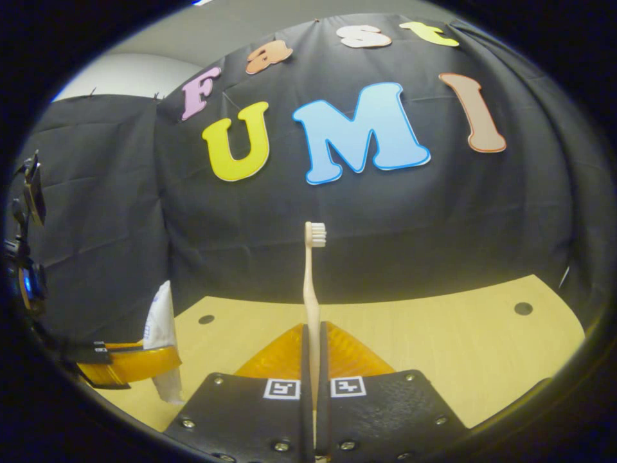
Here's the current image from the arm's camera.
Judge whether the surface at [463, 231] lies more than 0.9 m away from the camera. no
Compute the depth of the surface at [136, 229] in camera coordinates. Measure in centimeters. 71.9 cm
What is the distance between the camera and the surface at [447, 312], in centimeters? 34.9 cm
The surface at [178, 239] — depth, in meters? 0.902 m
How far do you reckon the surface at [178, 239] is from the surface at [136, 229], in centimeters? 24.5 cm
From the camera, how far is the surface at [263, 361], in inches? 3.4 in
